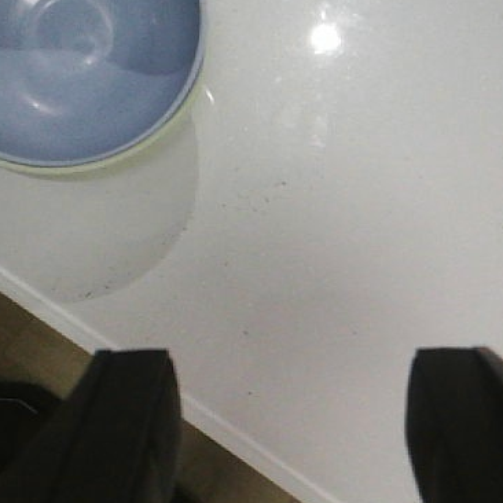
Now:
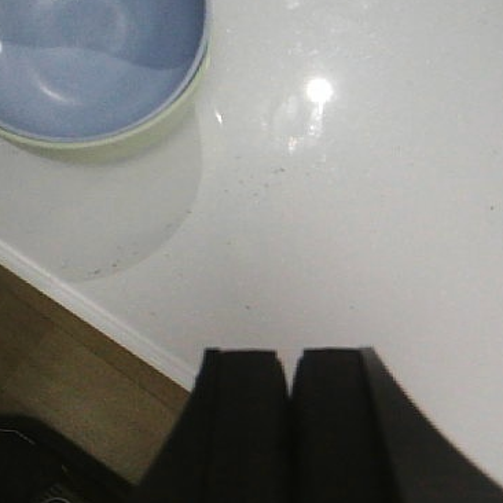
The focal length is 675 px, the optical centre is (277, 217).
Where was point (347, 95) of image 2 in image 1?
[353, 101]
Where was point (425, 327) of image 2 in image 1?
hidden
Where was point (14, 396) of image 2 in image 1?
[16, 363]
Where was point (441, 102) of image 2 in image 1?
[454, 107]
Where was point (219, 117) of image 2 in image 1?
[217, 124]
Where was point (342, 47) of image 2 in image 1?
[349, 46]
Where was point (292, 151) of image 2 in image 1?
[294, 163]
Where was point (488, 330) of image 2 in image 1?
hidden
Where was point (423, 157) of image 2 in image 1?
[433, 168]
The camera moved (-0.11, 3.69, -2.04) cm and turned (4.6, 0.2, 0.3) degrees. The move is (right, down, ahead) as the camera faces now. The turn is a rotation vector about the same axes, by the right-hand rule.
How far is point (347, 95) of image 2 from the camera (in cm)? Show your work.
In image 1: (353, 101)
Lens distortion: small
With the camera's turn undone = (353, 101) rotated by (-4.6, -0.2, -0.3) degrees = (349, 156)
Parallax in y = 156 − 95 = 61 px
Pixels from centre = 156 − 217 = -61 px
Depth = (focal length × move down − pixels from centre × move ahead) ÷ parallax = (675 × 3.69 − (-61) × (-2.04)) ÷ 61 = (2490.75 − 124.44) ÷ 61 = 2366.31 ÷ 61 = 38.8 cm
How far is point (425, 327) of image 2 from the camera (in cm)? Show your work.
In image 1: hidden, so can't triangulate
Depth ≈ 34.8 cm
